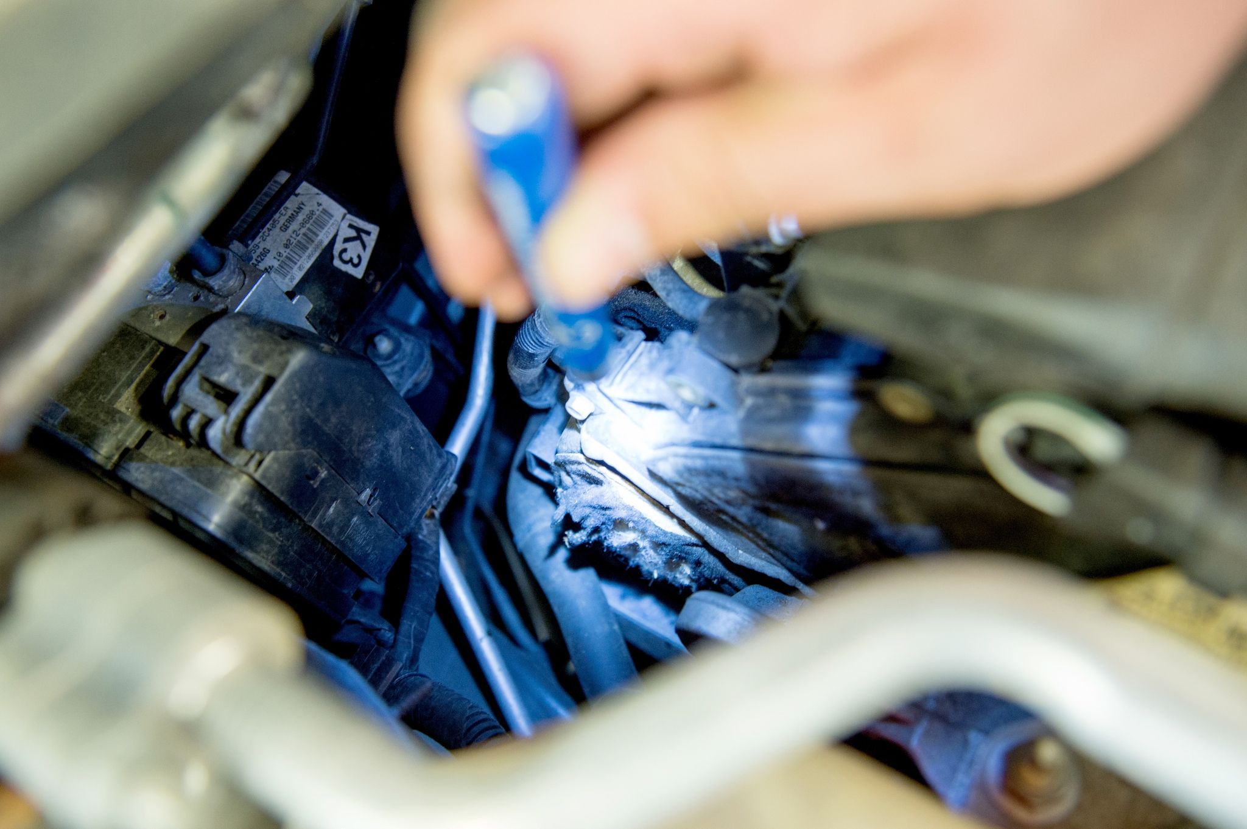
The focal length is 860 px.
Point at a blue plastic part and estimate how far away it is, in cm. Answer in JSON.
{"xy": [533, 187], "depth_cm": 20.3}
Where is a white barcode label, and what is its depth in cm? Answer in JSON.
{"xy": [296, 236], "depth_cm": 43.1}
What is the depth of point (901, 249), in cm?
21.8
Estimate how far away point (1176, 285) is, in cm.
19.5
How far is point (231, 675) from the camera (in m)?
0.187
